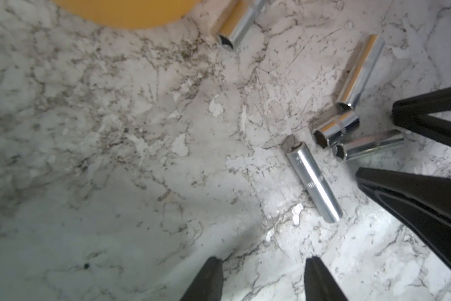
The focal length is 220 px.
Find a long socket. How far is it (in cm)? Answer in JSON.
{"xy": [301, 158], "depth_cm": 12.0}
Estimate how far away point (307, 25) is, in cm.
12.7
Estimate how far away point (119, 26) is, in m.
0.087
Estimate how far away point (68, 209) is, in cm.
9.2
